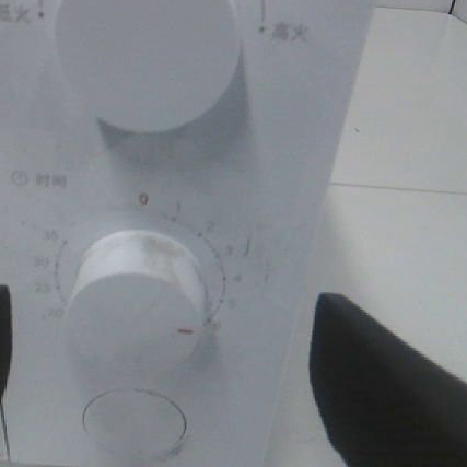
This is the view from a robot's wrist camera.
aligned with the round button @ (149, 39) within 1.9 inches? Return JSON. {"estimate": false}
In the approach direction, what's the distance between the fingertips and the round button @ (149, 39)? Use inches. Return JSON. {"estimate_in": 0.5}
